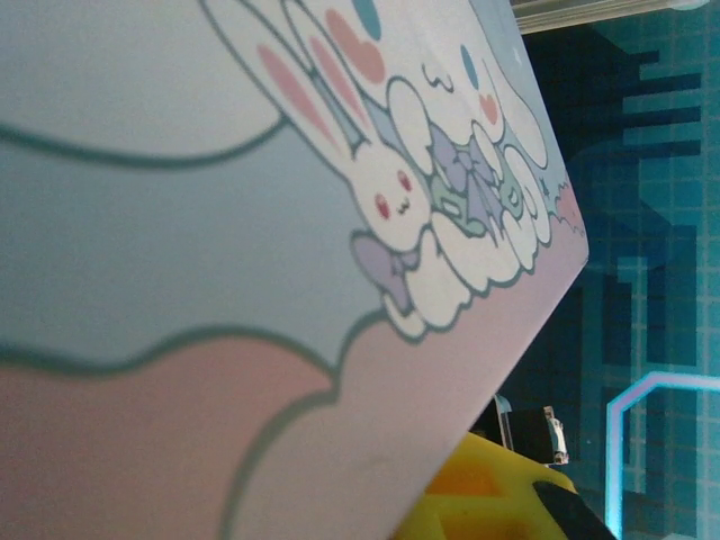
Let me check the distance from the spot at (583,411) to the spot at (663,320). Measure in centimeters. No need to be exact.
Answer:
15 centimeters
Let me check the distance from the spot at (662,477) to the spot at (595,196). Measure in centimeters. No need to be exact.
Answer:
36 centimeters
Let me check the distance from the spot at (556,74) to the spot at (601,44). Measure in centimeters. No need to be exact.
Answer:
7 centimeters
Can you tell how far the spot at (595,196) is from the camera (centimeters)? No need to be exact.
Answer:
59 centimeters
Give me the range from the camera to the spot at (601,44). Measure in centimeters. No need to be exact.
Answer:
60 centimeters
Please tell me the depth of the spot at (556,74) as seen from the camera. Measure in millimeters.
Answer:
617 millimeters
